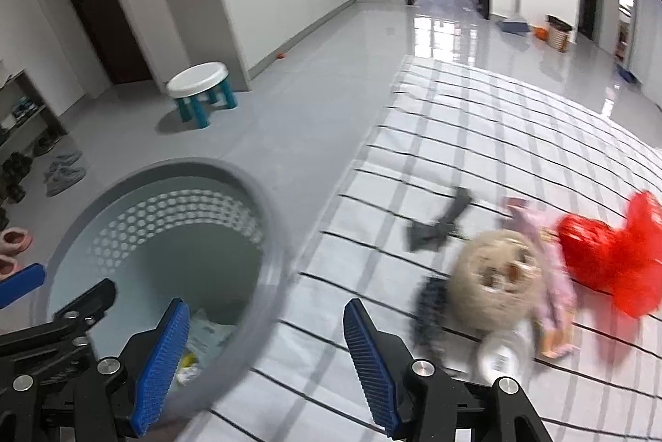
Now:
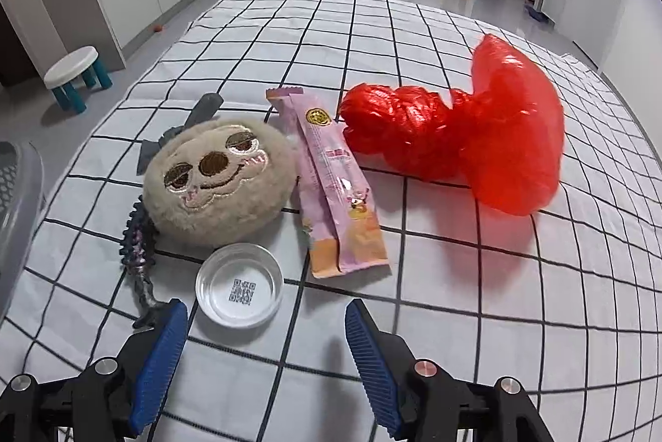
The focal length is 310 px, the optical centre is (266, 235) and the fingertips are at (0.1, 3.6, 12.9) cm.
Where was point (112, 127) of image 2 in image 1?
[362, 191]
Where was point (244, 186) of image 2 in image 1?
[530, 294]
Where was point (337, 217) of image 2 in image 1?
[560, 317]
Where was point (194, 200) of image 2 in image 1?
[502, 300]
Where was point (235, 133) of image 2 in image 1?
[519, 249]
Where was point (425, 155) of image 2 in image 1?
[600, 275]
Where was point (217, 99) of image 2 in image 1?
[468, 195]
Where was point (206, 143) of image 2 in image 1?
[505, 254]
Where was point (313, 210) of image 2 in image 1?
[543, 308]
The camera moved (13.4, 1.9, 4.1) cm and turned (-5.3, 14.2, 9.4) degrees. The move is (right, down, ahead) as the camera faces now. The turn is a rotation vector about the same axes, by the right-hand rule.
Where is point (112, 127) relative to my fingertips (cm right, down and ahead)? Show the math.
Match in image 1: (362, 191)
Lens distortion: too large to triangulate
Estimated depth ~ 21.9 cm
Right of the camera ~ -12.5 cm
Down from the camera ~ -8.8 cm
Offset = (right, down, depth) - fingertips = (-12.5, -8.8, 21.9) - (0.1, 3.6, 12.9) = (-12.6, -12.4, 9.0) cm
Between the fingers? no
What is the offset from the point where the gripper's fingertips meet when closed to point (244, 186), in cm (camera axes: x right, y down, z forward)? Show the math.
Match in image 1: (530, 294)
Lens distortion: too large to triangulate
Estimated depth ~ 13.0 cm
Right of the camera = (x - centre x) * depth / focal length = (244 - 266) * 13.0 / 310 = -0.9 cm
Down from the camera = (y - centre y) * depth / focal length = (186 - 235) * 13.0 / 310 = -2.1 cm
Offset = (right, down, depth) - fingertips = (-0.9, -2.1, 13.0) - (0.1, 3.6, 12.9) = (-1.0, -5.7, 0.1) cm
Between the fingers? no
